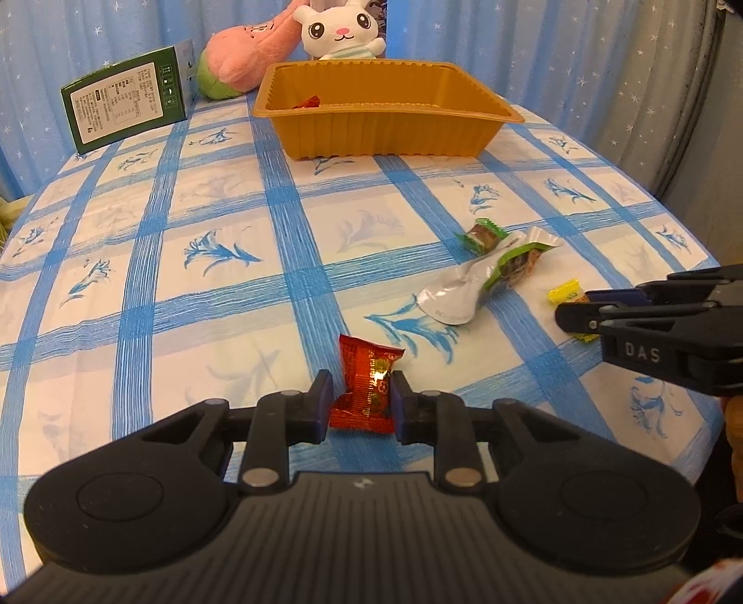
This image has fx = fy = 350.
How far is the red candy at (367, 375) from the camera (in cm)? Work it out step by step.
Real span ~ 4.1 cm
Opposite edges: (361, 431), (372, 342)
Span in pixels = sqrt((372 - 361)**2 + (431 - 342)**2) = 90 px
Depth = focal length * real span / span in pixels = 350 * 4.1 / 90 = 15.9 cm
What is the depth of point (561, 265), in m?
0.240
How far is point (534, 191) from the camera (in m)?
0.313
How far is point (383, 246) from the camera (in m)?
0.247
